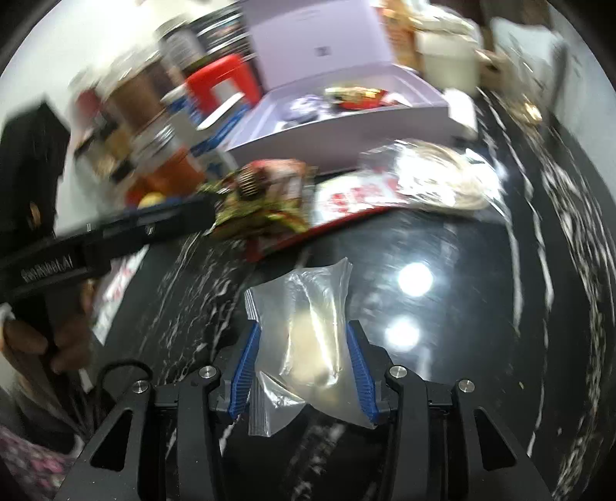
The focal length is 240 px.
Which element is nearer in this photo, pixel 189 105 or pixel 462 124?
pixel 462 124

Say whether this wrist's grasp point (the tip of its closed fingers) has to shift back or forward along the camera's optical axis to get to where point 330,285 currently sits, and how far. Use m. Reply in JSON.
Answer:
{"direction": "forward", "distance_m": 0.020}

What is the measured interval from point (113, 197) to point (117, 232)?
347 millimetres

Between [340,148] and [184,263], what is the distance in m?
0.191

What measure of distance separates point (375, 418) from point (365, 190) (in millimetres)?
163

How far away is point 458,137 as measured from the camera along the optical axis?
0.643 feet

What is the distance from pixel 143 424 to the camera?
4.6 cm

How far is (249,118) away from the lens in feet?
0.847

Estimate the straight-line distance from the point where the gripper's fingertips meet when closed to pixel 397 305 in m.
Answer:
0.056

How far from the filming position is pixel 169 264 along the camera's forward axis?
9.26 inches

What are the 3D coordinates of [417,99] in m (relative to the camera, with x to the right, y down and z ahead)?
(0.147, -0.210, 0.224)

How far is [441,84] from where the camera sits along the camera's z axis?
9.49 inches

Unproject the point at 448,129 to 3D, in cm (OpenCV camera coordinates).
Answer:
(13.1, -12.1, 16.0)

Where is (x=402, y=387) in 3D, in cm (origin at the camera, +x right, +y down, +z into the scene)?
(3.3, 4.2, 6.7)

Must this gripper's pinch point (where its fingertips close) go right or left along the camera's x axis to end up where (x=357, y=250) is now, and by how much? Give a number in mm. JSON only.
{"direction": "right", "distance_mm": 37}

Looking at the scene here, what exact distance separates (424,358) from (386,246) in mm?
79

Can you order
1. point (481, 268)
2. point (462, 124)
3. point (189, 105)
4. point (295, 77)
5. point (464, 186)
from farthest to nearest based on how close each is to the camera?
point (295, 77) → point (189, 105) → point (462, 124) → point (464, 186) → point (481, 268)

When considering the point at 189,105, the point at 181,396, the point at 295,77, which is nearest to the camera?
the point at 181,396

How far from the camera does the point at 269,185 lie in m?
0.149

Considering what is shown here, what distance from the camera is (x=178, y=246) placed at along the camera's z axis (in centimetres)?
24.8

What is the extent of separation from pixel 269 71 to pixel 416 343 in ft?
1.420

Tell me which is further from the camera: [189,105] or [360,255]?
[189,105]

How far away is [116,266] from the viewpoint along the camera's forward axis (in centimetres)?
26.8

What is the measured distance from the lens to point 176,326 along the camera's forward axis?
0.181 m

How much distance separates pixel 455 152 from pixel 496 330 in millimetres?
150

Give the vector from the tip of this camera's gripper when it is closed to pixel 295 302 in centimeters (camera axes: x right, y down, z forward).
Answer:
(-0.6, -1.1, 2.2)

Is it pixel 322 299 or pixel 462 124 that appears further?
pixel 462 124
